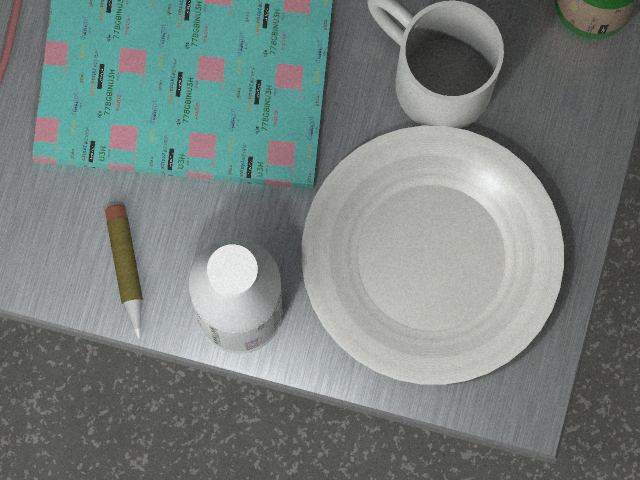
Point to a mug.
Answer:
(443, 60)

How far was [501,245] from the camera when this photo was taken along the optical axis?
5.283 ft

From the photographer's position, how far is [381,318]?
1599mm

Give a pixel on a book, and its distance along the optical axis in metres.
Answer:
(186, 88), 1.612 metres

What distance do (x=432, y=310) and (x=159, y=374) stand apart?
77.5cm

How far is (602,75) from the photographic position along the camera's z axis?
1635 mm

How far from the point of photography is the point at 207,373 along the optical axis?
7.673 ft

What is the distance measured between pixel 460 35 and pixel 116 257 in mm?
273

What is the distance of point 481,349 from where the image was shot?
1589mm

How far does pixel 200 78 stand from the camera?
1.613m

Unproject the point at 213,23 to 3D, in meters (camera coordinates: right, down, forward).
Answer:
(-0.071, -0.145, 1.620)

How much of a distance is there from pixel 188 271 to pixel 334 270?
0.098 metres

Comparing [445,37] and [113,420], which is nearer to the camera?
[445,37]

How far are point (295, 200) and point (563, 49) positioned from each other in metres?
0.209

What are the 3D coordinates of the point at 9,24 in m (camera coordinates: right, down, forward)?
(-0.209, -0.145, 1.632)

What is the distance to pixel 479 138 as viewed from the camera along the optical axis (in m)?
1.609

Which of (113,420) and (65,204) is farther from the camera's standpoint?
(113,420)

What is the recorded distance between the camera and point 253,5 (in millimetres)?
1622
